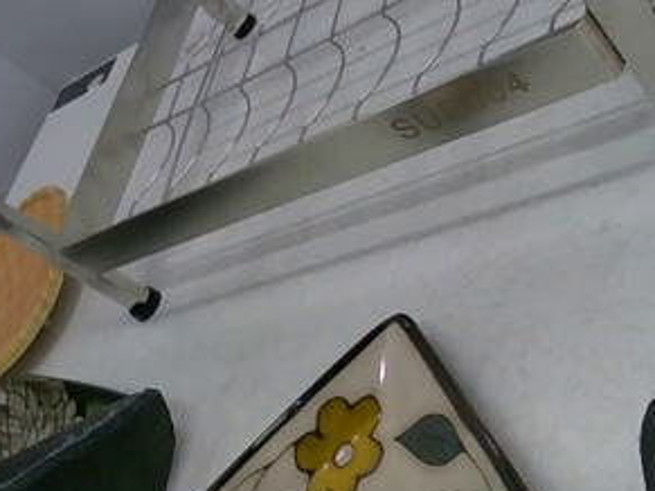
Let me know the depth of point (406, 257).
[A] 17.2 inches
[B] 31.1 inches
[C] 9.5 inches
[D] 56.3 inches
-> [A] 17.2 inches
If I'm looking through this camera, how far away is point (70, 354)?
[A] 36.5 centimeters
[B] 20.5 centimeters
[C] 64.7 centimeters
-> [C] 64.7 centimeters
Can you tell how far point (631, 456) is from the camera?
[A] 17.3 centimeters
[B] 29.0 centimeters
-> [B] 29.0 centimeters
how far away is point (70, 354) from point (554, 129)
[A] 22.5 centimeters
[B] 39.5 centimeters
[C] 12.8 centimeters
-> [B] 39.5 centimeters
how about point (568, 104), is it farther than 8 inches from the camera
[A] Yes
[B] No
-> [A] Yes
